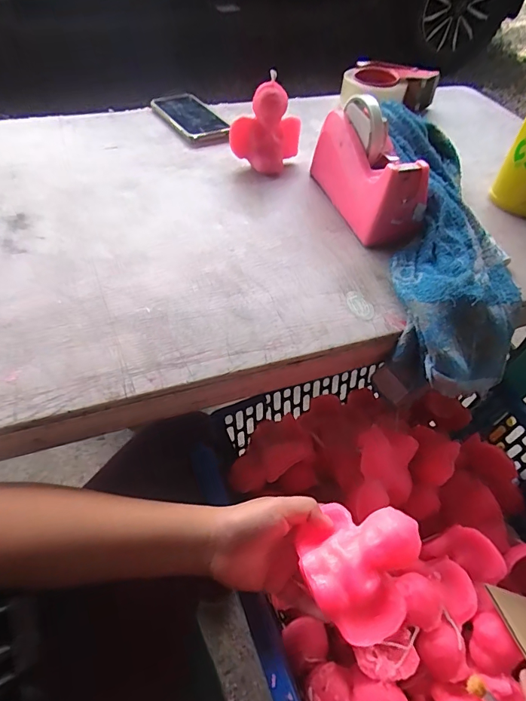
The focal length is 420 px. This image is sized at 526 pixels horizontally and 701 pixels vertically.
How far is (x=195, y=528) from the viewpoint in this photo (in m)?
0.355

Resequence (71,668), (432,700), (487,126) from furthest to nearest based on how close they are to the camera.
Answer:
1. (487,126)
2. (432,700)
3. (71,668)

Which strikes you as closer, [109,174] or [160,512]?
[160,512]

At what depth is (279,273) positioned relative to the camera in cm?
47.6

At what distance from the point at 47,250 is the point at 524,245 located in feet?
1.933

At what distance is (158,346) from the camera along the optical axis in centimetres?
40.1

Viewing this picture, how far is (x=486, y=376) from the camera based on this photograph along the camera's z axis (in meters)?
0.467

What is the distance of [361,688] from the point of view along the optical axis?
0.383 meters

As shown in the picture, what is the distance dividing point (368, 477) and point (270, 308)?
21.7 cm

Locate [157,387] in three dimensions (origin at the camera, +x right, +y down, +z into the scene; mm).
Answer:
(-95, 33, 379)

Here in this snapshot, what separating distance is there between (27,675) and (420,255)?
542mm

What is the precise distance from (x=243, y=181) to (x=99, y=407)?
39.0cm

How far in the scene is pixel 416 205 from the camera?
495mm

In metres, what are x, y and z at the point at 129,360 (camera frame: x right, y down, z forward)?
(-0.122, 0.009, 0.390)

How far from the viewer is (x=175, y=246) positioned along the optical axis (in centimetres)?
48.9

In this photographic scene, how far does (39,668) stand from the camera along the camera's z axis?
338mm

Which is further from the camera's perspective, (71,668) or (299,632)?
(299,632)

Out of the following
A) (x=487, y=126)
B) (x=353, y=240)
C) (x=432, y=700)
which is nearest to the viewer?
(x=432, y=700)

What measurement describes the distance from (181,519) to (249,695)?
2.265 feet

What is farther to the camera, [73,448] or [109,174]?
[109,174]

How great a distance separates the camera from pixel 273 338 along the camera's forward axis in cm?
42.2

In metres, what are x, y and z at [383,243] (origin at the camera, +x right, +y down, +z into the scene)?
(0.147, -0.129, 0.513)

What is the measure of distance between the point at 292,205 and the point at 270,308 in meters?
0.202
